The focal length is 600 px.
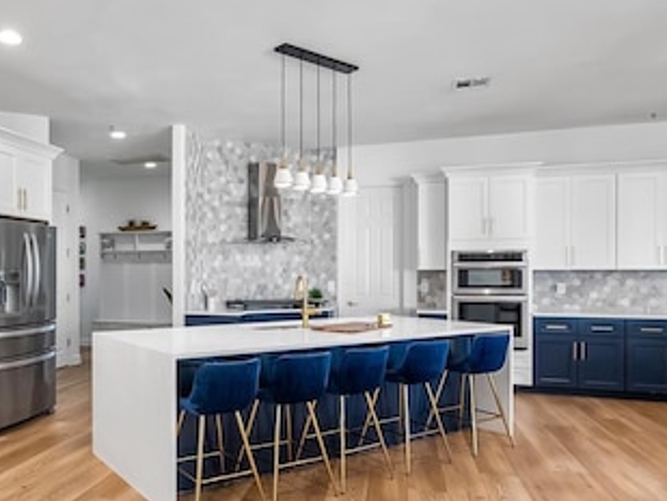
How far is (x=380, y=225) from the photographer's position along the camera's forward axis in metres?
7.64

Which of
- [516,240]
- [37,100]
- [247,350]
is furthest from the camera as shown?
[516,240]

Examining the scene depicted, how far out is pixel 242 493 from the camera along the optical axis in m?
3.41

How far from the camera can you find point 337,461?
413 cm

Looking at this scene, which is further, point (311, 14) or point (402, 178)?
point (402, 178)

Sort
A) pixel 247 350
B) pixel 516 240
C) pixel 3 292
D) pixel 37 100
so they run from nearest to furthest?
1. pixel 247 350
2. pixel 3 292
3. pixel 37 100
4. pixel 516 240

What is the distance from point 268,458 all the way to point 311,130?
395 centimetres

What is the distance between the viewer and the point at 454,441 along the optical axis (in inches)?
190

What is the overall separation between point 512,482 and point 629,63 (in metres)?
3.29

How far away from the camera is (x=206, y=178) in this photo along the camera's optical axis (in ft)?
21.9

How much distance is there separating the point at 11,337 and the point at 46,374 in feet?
2.01

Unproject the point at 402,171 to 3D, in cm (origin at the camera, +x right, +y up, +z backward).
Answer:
(74, 92, -770)

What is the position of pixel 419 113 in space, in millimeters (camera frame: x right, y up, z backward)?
(769, 1329, -6392)

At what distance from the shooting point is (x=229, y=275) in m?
6.92

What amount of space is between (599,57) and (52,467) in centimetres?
485

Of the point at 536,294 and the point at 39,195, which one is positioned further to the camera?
the point at 536,294

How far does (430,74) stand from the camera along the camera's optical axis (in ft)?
17.0

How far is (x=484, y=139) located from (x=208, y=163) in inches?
126

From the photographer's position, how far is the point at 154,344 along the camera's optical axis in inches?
130

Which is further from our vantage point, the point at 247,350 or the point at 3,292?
the point at 3,292

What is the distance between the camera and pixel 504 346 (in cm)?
460

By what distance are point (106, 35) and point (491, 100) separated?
3602mm

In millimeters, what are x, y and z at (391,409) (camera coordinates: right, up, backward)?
(391, -1173, -4594)
